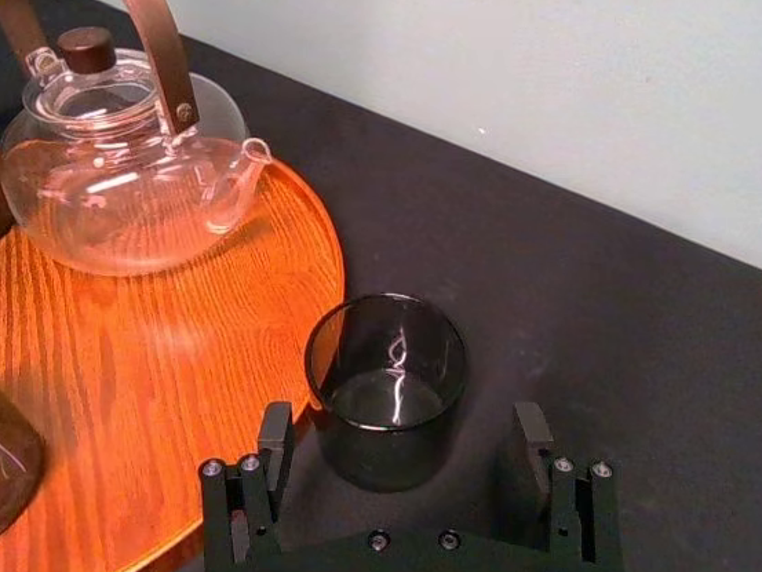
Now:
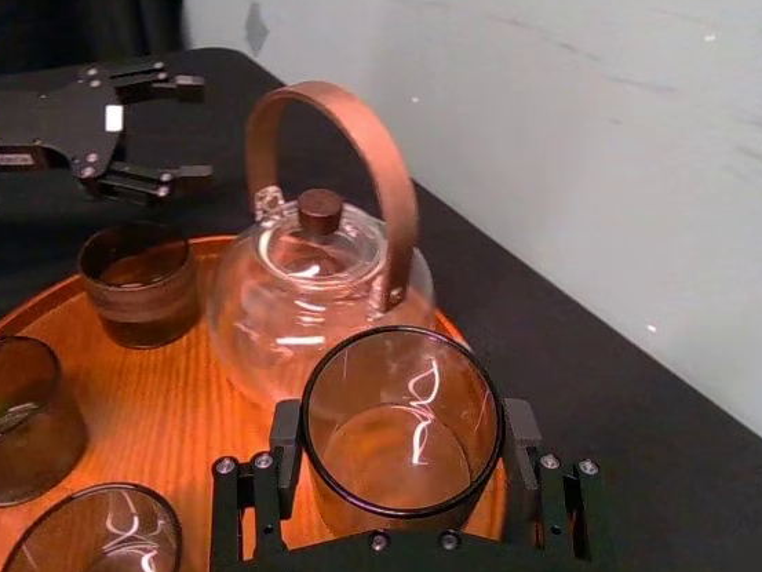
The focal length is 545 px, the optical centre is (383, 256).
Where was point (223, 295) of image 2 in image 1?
[14, 167]
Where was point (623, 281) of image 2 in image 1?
[445, 93]
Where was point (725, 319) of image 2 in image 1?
[533, 96]
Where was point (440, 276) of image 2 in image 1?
[274, 134]
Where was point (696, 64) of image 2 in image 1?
out of view
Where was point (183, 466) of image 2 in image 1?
[15, 347]
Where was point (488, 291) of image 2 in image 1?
[324, 137]
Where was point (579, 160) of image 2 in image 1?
out of view
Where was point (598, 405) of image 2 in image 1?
[437, 206]
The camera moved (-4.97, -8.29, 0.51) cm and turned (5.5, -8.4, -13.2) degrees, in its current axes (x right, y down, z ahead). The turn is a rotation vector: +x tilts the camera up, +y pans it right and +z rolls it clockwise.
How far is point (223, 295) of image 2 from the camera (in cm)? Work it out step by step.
Match in image 1: (14, 167)
Lens distortion: small
Without the rotation = (14, 167) rotated by (-5.5, 8.4, 13.2) degrees = (146, 159)
Disparity in y = 159 - 295 = -136 px
Pixels from centre = 159 - 256 = -97 px
Depth = (focal length * move down - pixels from centre * move ahead) / disparity = (545 * (-8.29) - (-97) * 0.51) / (-136) = (-4518.05 - (-49.47)) / (-136) = -4468.58 / (-136) = 32.9 cm
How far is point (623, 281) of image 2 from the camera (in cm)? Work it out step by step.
Match in image 1: (445, 93)
Lens distortion: small
Without the rotation = (445, 93) rotated by (-5.5, 8.4, 13.2) degrees = (555, 172)
Disparity in y = 172 - 281 = -109 px
Pixels from centre = 172 - 256 = -84 px
Depth = (focal length * move down - pixels from centre * move ahead) / disparity = (545 * (-8.29) - (-84) * 0.51) / (-109) = (-4518.05 - (-42.84)) / (-109) = -4475.21 / (-109) = 41.1 cm
